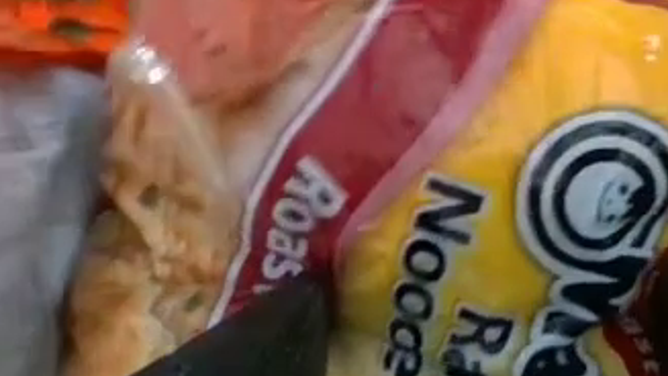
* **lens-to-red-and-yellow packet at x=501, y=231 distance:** 3.6 inches.
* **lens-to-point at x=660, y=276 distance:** 3.7 inches.
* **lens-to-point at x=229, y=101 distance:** 4.3 inches.
